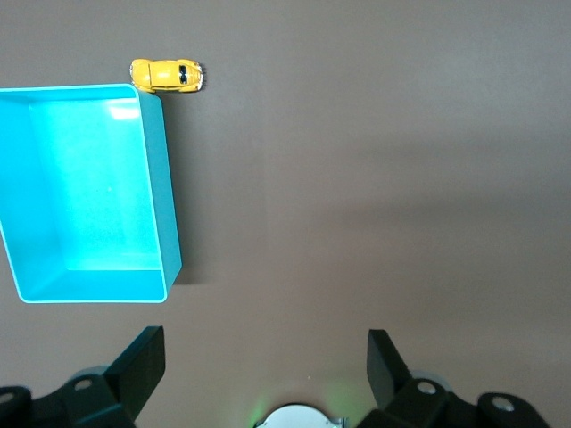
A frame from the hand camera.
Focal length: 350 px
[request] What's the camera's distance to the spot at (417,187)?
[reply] 572mm.
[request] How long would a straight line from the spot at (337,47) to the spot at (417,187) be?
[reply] 255mm.
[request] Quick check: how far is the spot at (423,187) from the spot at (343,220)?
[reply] 141mm.
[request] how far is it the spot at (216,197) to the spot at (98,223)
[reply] 220mm.
